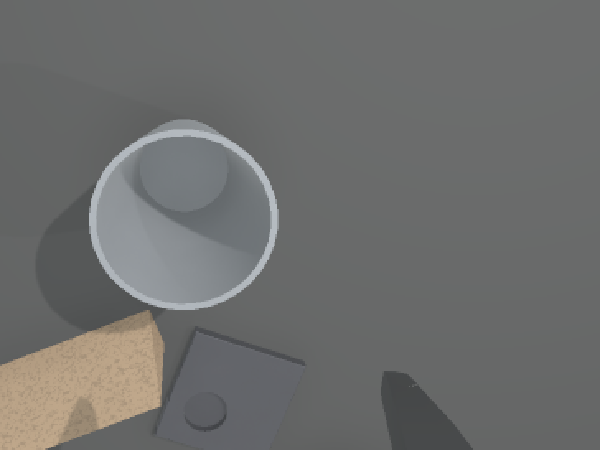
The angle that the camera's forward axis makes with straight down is 19°.
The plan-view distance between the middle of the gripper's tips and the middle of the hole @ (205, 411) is 18 cm.
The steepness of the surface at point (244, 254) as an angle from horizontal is 84°.
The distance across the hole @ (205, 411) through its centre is 3 cm.
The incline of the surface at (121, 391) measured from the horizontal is 71°.
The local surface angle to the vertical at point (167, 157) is 90°.
